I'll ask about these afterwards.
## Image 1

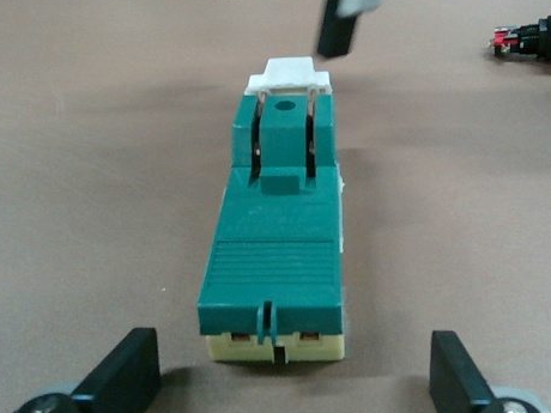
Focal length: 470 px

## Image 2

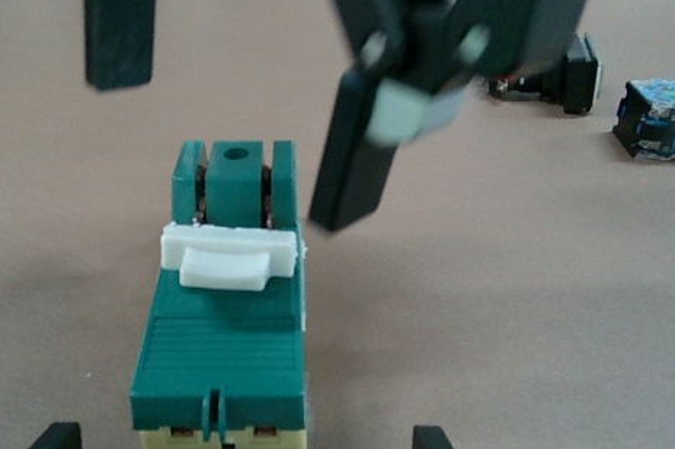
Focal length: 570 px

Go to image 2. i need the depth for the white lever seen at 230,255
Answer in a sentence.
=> The white lever seen at 230,255 sits about 6.2 inches away.
